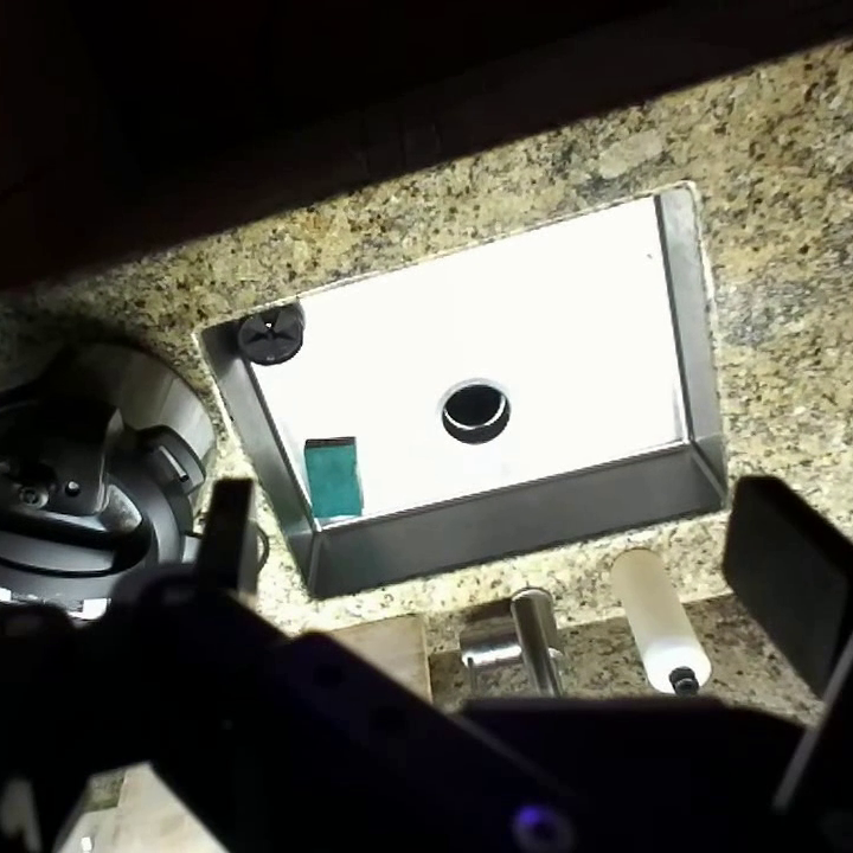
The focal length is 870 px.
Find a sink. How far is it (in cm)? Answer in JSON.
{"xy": [519, 523], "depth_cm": 110.7}
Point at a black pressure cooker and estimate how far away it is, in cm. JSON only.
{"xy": [69, 498], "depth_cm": 72.8}
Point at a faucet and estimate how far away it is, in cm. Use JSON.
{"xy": [534, 629], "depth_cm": 80.6}
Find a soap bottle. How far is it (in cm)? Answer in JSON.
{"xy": [658, 616], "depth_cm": 94.1}
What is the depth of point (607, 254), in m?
1.02
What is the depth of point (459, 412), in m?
1.15
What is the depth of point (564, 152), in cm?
82.3
